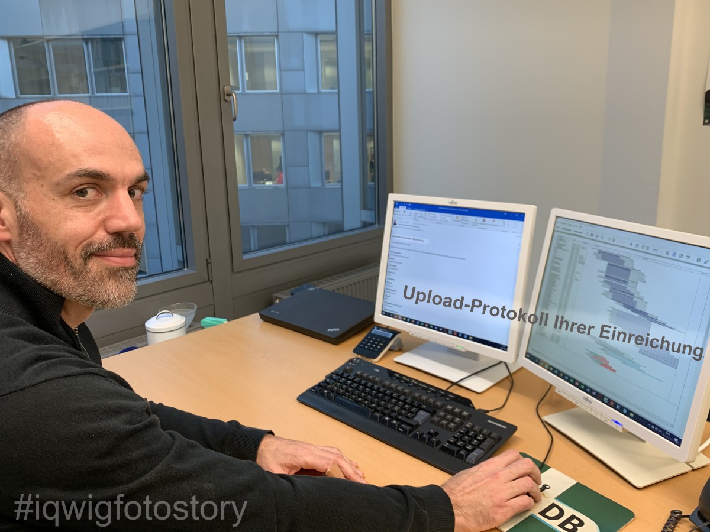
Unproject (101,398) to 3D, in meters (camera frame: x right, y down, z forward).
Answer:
(-0.35, 0.18, 0.77)

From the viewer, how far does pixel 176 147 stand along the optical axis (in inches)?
87.5

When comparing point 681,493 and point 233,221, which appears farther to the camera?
point 233,221

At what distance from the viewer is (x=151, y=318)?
6.74ft

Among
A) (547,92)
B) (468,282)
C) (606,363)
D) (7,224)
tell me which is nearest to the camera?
(7,224)

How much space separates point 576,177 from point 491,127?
47 cm

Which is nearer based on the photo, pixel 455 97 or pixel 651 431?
pixel 651 431

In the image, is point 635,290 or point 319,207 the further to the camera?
point 319,207

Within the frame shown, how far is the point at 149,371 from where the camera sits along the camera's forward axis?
5.03 feet

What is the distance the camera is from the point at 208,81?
2.22m

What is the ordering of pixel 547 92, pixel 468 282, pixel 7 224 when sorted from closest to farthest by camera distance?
pixel 7 224
pixel 468 282
pixel 547 92

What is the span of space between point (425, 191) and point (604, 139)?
0.98m

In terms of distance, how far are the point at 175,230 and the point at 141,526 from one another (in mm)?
1704

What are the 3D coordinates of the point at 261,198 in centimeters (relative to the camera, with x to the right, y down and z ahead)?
(-44, -32, 262)

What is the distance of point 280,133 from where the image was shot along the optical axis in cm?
265

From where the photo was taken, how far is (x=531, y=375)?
146 cm

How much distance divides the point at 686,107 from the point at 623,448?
57.4 inches

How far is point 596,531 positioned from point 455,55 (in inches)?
91.2

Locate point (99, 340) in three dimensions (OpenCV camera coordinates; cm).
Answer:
(-93, 27, 203)

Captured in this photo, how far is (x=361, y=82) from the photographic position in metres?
3.01

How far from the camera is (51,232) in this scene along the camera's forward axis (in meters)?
0.94

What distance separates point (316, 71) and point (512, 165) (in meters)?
1.07

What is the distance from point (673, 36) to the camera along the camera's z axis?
1941 millimetres
